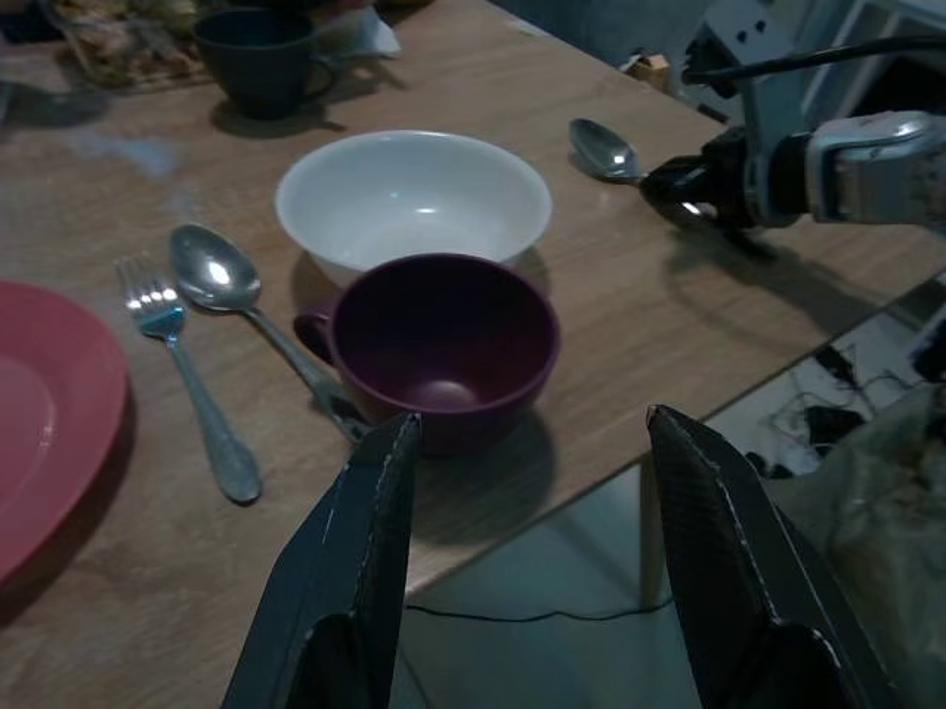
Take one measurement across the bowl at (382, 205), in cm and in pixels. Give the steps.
Actual span ≈ 16.5 cm
Edges: (277, 218), (546, 186)
Span in pixels = √((546 − 277)² + (218 − 186)²) = 271 px
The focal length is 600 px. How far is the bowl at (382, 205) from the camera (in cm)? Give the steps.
Depth = focal length × actual span / span in pixels = 600 × 16.5 / 271 = 36.5 cm
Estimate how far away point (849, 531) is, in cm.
68.1
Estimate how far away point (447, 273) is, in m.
0.287
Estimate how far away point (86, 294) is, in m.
0.340
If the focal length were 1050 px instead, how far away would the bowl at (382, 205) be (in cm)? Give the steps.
Depth = focal length × actual span / span in pixels = 1050 × 16.5 / 271 = 63.9 cm
